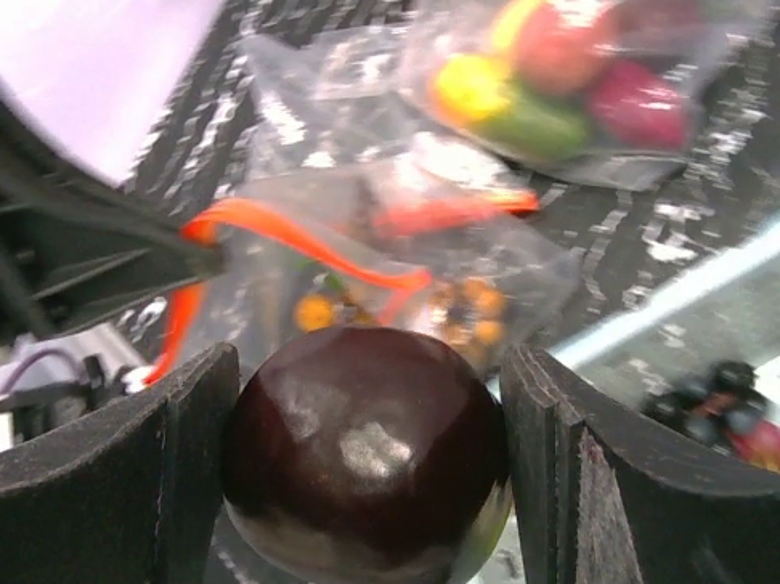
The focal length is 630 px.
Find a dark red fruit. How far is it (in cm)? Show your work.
Location: (366, 435)
Endpoints: (223, 462), (507, 462)
Size in pixels = 507 - 223 = 284 px
Real size ~ 5.7 cm
Distance from the camera = focal length * real size / size in pixels = 630 * 5.7 / 284 = 12.6 cm
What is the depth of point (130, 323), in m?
0.668
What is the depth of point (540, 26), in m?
0.390
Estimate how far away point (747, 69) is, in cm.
42.1
